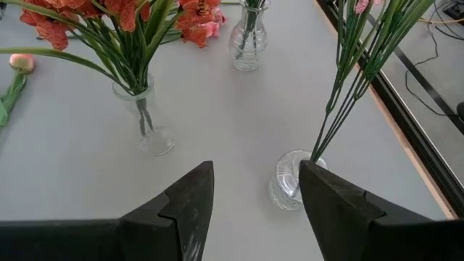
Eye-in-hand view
The forward distance from the fingertips along the gripper's axis to the black frame rail located at (442, 174) is 244 mm.
Lining my fingers up with the black frame rail located at (442, 174) takes a sideways move of 343 mm to the right.
